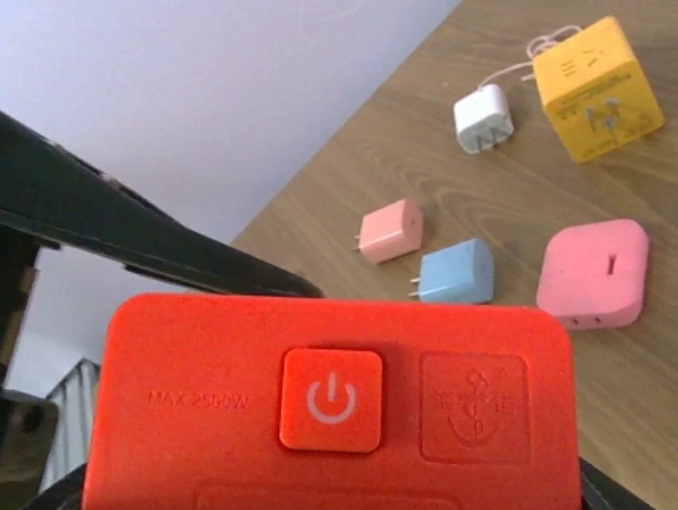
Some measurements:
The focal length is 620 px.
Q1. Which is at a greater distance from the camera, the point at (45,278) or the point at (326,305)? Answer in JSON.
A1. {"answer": "point at (45,278)"}

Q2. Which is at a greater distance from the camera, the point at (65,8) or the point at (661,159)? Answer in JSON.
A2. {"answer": "point at (65,8)"}

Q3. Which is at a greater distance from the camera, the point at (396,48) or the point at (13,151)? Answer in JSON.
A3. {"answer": "point at (396,48)"}

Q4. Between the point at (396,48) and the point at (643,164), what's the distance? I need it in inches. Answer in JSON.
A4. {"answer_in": 16.5}

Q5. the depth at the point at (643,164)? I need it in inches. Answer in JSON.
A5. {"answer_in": 15.8}

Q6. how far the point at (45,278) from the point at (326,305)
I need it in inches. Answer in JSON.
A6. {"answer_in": 28.0}

